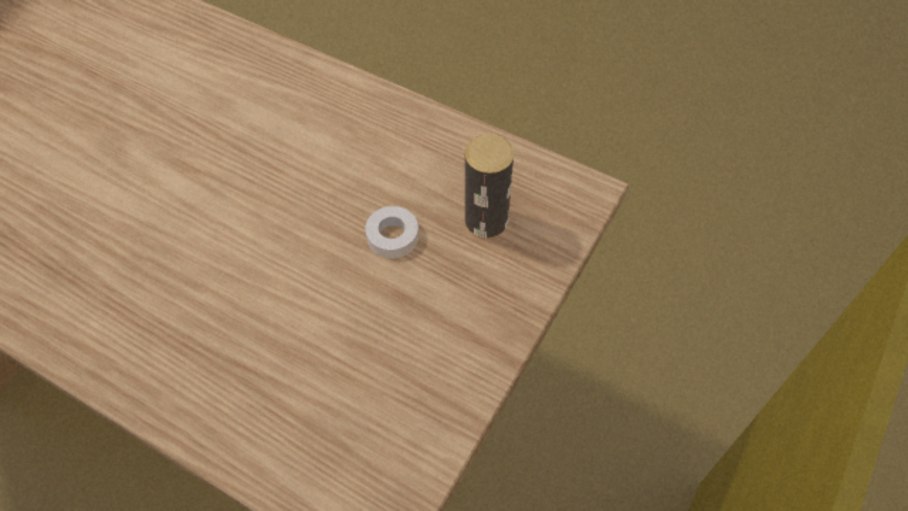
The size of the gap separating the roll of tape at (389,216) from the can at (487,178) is 0.057 metres.
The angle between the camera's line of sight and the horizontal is 58 degrees.
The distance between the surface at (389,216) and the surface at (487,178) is 0.153 metres.
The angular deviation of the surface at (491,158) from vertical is 90 degrees.
